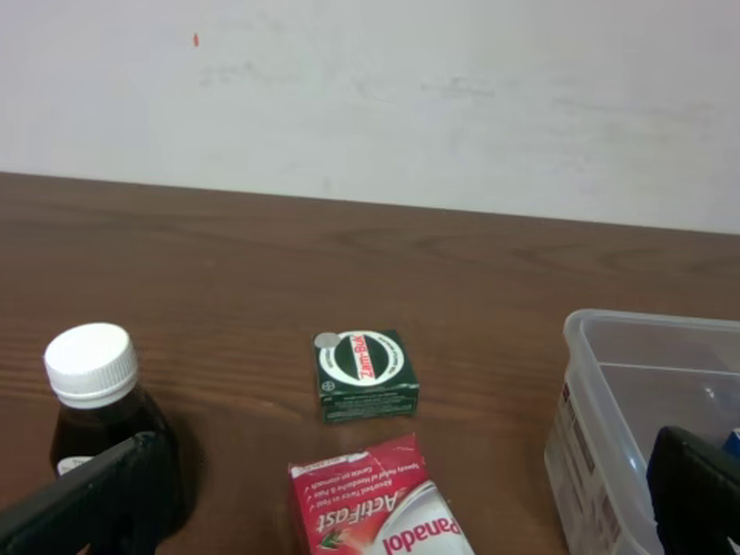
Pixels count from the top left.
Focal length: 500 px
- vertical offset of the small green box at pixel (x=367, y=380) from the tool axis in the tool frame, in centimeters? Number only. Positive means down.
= 12.6
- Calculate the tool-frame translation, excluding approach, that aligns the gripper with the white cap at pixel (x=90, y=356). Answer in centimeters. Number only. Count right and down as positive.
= [-11.8, 3.9]
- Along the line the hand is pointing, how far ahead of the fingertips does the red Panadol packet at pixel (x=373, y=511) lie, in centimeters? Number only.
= 8.9
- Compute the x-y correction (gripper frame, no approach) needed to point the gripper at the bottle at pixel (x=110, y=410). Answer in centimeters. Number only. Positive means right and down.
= [-11.4, 6.2]
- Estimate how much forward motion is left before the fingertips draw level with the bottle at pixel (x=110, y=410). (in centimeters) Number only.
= 8.3
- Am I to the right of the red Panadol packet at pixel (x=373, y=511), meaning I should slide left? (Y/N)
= Y
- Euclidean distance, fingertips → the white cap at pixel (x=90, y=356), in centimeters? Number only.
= 15.2
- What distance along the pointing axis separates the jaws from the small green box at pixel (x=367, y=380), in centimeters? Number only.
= 18.7
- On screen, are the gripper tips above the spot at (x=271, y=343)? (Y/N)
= N
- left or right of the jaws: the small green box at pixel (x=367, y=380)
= left
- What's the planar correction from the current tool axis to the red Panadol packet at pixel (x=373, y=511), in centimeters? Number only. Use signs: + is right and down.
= [-1.1, 12.6]
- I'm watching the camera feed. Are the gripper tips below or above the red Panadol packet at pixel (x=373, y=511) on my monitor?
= above
